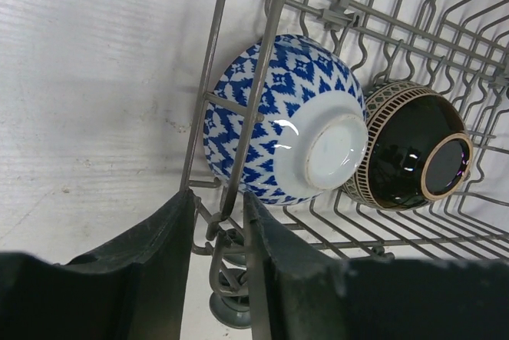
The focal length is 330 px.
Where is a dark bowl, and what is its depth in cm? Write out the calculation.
Location: (413, 170)
Opposite edges: (397, 210), (429, 88)
Apparent size = sqrt((429 - 397)**2 + (210 - 88)**2) = 126 px
Actual size ~ 9.7 cm
Depth = focal length * actual size / apparent size = 330 * 9.7 / 126 = 25.4 cm
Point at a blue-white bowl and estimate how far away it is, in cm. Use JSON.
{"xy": [309, 138], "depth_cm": 18.1}
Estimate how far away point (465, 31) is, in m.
0.30
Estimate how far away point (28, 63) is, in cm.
17.8
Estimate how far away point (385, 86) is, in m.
0.26
